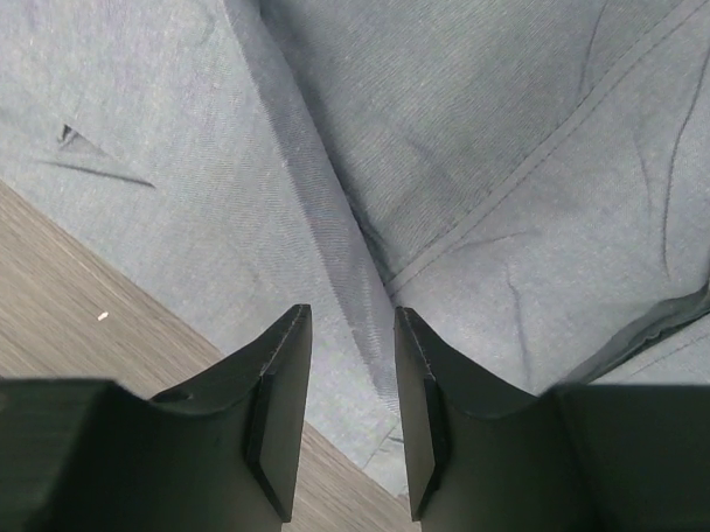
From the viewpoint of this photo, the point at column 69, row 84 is 205 mm away.
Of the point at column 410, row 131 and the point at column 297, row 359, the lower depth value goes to the point at column 297, row 359.
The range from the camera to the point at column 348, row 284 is 215 mm.
